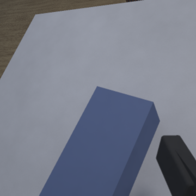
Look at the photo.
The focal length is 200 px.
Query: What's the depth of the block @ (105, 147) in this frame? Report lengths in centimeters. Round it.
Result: 13 centimeters
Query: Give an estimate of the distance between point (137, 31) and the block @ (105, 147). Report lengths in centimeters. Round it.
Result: 13 centimeters
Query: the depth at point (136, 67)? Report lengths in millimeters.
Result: 190 millimeters
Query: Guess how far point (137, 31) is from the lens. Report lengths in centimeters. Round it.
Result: 21 centimeters
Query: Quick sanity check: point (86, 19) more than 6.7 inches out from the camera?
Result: yes
